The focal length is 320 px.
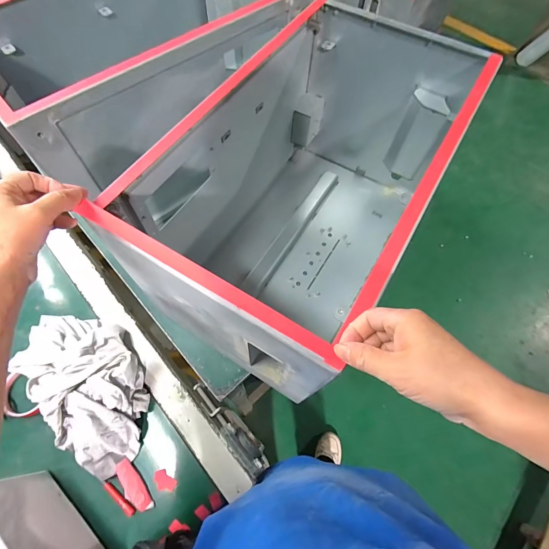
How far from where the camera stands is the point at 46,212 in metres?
0.255

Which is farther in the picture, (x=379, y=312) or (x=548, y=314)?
(x=548, y=314)

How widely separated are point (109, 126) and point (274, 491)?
1.835 ft

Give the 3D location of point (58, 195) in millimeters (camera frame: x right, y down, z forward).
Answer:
(-186, -68, 268)

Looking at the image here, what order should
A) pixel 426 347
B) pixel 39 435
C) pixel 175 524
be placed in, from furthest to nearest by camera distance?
1. pixel 39 435
2. pixel 175 524
3. pixel 426 347

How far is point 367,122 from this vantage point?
69.0 centimetres

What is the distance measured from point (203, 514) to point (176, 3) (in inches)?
38.68

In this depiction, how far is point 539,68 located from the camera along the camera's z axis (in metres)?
2.067

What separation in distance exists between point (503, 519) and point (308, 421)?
2.309 ft

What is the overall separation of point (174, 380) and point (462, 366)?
1.522 feet

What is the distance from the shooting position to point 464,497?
1.147 metres

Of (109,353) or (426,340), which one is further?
(109,353)

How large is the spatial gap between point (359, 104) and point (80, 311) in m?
0.695

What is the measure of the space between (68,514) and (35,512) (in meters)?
0.043

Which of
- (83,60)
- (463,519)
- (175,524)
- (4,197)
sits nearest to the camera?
(4,197)

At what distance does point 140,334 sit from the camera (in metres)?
0.575

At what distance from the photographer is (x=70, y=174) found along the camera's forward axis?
1.588 feet

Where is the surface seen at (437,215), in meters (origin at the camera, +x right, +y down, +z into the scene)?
(0.758, -0.274, 1.517)

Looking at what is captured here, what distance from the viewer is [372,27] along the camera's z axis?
53.0 centimetres

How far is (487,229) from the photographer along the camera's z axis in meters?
1.597

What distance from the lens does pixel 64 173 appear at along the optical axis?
1.561 ft

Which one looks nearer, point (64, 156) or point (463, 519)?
point (64, 156)

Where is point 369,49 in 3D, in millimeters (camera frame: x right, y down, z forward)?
(164, -391, 563)
